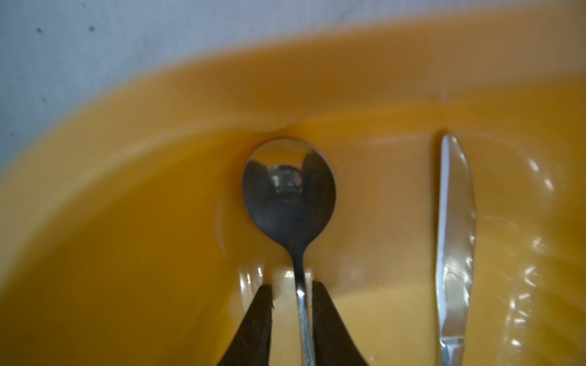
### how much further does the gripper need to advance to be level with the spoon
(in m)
0.006 metres

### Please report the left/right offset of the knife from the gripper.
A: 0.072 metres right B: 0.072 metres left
A

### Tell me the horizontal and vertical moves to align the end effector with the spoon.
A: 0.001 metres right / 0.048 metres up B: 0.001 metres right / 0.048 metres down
A

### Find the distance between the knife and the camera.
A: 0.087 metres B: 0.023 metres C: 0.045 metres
A

